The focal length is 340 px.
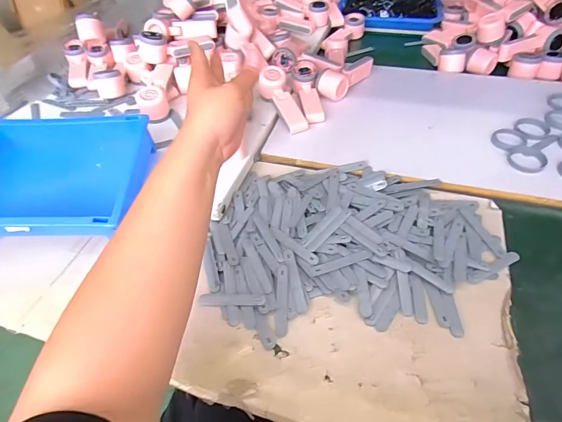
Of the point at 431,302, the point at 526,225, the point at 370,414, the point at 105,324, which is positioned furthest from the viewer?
the point at 526,225

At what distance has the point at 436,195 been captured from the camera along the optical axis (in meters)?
0.58

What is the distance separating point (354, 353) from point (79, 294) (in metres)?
0.31

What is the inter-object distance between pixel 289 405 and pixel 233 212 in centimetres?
29.7

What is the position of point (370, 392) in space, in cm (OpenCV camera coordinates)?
(10.3, 20.9, 39.6)

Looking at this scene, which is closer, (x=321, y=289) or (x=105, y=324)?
(x=105, y=324)

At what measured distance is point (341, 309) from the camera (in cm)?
46.2

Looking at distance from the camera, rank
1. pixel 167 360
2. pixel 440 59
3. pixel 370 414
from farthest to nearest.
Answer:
pixel 440 59
pixel 370 414
pixel 167 360

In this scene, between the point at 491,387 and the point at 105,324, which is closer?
the point at 105,324

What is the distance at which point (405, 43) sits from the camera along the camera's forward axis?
100.7 cm

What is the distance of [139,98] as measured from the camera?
26.78 inches

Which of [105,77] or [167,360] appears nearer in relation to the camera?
[167,360]

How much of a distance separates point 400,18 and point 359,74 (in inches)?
15.10

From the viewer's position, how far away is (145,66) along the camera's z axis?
2.567 feet

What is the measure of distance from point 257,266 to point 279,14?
2.705 feet

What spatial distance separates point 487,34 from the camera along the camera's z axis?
33.17 inches

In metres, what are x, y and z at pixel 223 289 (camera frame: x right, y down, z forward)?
(-0.082, 0.111, 0.490)

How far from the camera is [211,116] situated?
1.175 feet

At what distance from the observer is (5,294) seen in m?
0.51

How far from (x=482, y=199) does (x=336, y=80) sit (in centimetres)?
37.4

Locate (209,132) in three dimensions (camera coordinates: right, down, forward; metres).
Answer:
(-0.074, -0.081, 0.355)

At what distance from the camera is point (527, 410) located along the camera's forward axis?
37.0cm

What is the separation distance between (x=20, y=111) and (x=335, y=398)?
862 mm
